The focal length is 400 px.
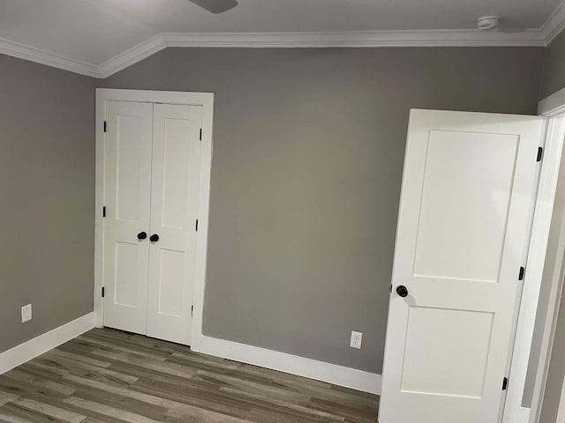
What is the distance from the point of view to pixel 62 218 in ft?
10.5

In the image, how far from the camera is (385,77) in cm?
267

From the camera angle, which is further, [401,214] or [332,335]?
[332,335]

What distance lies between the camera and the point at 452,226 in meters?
2.37

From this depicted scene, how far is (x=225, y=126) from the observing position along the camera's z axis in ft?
10.1

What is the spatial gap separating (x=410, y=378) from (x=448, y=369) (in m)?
0.24

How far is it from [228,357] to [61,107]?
2382 millimetres

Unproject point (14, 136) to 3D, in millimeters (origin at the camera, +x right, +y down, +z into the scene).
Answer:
(-1848, -521, 2744)

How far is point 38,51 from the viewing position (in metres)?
2.79

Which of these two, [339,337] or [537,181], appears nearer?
[537,181]

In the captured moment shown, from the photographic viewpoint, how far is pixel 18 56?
2.70 meters

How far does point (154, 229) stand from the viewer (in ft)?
11.1

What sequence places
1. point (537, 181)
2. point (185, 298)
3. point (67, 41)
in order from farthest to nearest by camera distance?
point (185, 298)
point (67, 41)
point (537, 181)

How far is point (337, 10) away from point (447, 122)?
0.91 m

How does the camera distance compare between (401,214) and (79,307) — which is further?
(79,307)

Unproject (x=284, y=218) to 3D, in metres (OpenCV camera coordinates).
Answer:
(0.02, 0.05, 2.99)

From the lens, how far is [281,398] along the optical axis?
2781mm

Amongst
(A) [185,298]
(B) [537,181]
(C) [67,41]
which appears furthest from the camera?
(A) [185,298]

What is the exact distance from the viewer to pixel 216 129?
3.09 m

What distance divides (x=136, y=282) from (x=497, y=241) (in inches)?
112

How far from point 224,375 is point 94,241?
1.66 metres

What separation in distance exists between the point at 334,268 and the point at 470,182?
1.10m

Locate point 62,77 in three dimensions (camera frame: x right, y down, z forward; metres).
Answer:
(-1.70, -1.03, 3.06)
